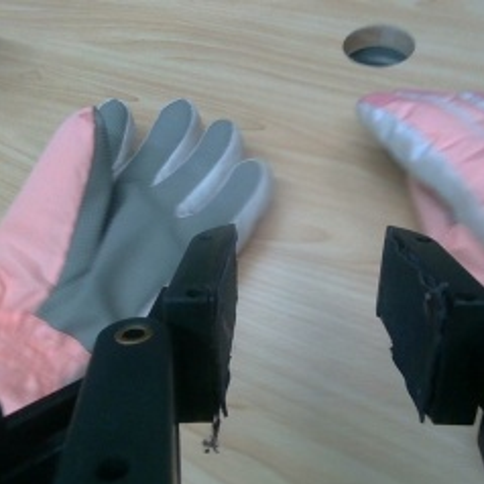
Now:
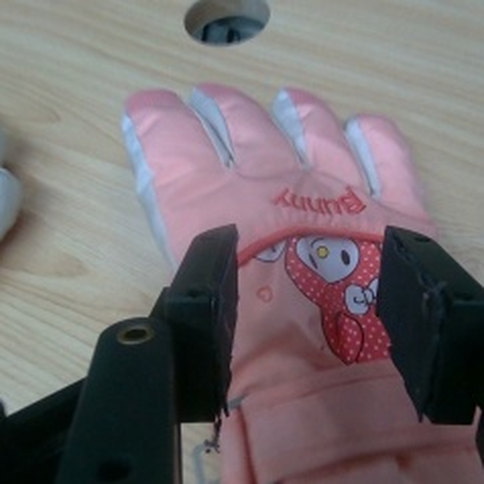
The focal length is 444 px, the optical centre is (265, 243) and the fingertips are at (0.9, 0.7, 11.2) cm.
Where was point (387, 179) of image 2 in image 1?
out of view
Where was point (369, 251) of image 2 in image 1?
out of view
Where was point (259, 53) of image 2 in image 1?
[417, 71]
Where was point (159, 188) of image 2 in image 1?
[442, 150]
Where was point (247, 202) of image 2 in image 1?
out of view
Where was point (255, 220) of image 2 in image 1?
out of view
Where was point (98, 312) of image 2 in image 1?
[351, 265]
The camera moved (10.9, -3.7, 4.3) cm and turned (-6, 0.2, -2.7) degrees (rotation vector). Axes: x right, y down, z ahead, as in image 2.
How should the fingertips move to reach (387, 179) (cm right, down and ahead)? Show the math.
Match in image 1: out of view, so can't triangulate
Depth by eye ≈ 15.9 cm
Right of the camera = (x - centre x) × depth / focal length = (387 - 265) × 15.9 / 444 = 4.4 cm
Down from the camera = (y - centre y) × depth / focal length = (179 - 243) × 15.9 / 444 = -2.3 cm
From the fingertips = (right, down, depth) - fingertips = (4.4, -2.3, 15.9) - (0.9, 0.7, 11.2) = (3.5, -3.0, 4.7) cm
Between the fingers? no
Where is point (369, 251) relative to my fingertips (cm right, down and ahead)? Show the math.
Match in image 1: out of view, so can't triangulate
Depth by eye ≈ 13.3 cm
Right of the camera = (x - centre x) × depth / focal length = (369 - 265) × 13.3 / 444 = 3.1 cm
Down from the camera = (y - centre y) × depth / focal length = (251 - 243) × 13.3 / 444 = 0.2 cm
From the fingertips = (right, down, depth) - fingertips = (3.1, 0.2, 13.3) - (0.9, 0.7, 11.2) = (2.2, -0.5, 2.1) cm
Between the fingers? no
